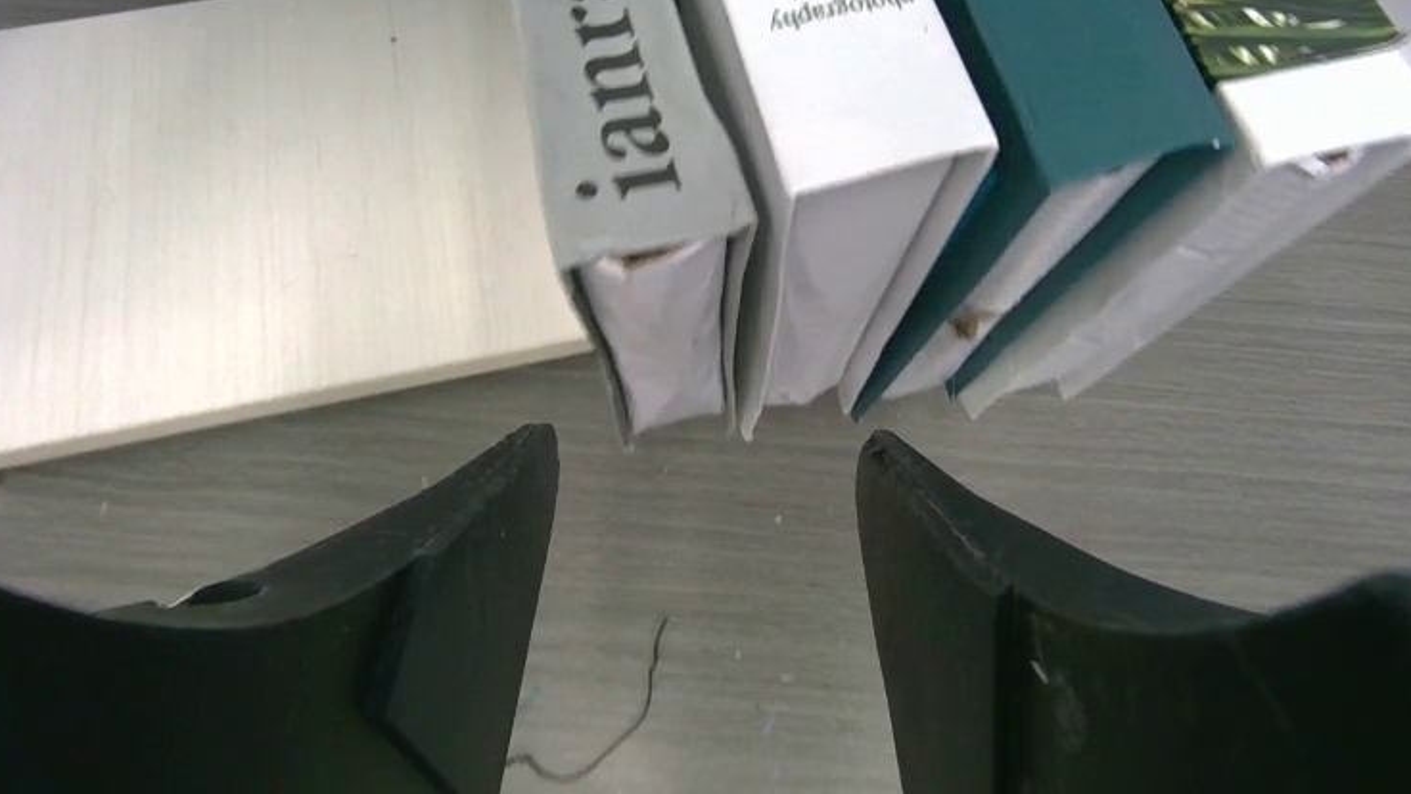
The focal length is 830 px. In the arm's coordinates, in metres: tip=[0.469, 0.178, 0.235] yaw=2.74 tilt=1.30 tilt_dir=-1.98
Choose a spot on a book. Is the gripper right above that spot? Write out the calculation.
Book: pixel (647, 198)
Where the gripper would land: (701, 600)
Gap right in the image: about -0.011 m
Gap up in the image: about 0.050 m
Image right, in the arm's axes = (cos(yaw), sin(yaw)) = (cos(2.74), sin(2.74)) = (-0.920, 0.391)
Image up, in the arm's axes = (-sin(yaw), cos(yaw)) = (-0.391, -0.920)
Move = gap right * image right + gap up * image up = -0.011 * (-0.920, 0.391) + 0.050 * (-0.391, -0.920) = (-0.009, -0.050) m
New position = tip + move = (0.469, 0.178) + (-0.009, -0.050) = (0.460, 0.128) m
Length of the move = sqrt((-0.009)^2 + (-0.050)^2) = 0.051 m
Lined up (within 0.02 m)? 0.051 >= 0.02, so no
